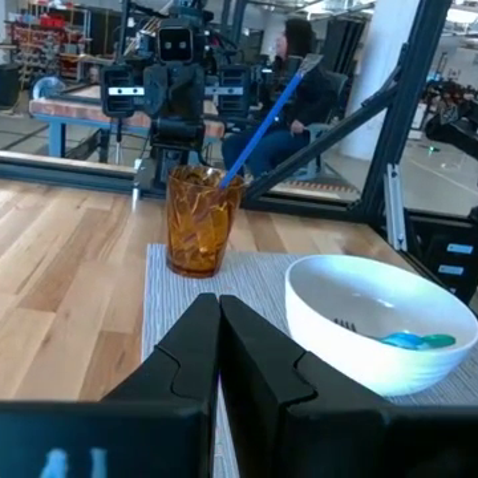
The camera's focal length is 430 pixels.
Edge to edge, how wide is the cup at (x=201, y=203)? 7.7 centimetres
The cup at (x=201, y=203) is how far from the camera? 48.6 centimetres
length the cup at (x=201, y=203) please 13.4 centimetres
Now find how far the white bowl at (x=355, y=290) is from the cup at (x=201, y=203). 18.6 centimetres
